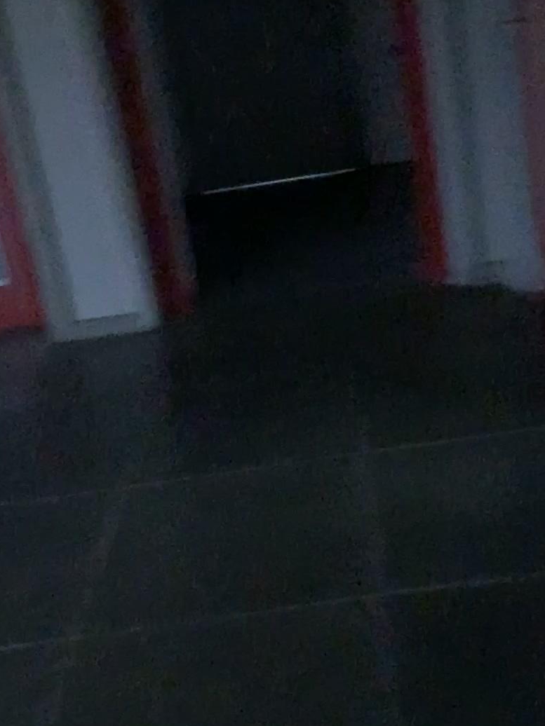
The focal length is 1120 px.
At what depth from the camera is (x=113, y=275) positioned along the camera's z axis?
14.3ft

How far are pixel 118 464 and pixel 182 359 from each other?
78 cm

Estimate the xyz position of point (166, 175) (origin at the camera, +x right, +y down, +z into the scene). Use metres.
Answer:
(-0.43, -0.76, 4.47)

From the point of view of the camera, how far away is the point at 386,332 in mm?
3923

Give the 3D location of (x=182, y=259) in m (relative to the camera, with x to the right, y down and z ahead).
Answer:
(-0.37, -0.42, 4.55)

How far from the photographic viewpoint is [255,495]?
2.99 meters

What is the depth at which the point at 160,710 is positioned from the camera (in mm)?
2218

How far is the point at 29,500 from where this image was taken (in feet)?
10.5

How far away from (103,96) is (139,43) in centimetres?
29

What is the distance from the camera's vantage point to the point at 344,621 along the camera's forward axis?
2.39m

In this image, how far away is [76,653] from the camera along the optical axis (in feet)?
8.01

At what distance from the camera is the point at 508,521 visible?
8.65 feet

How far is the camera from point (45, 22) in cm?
401

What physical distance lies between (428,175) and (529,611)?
2.29 m

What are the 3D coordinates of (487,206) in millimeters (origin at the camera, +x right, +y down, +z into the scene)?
(802, -583, 4146)
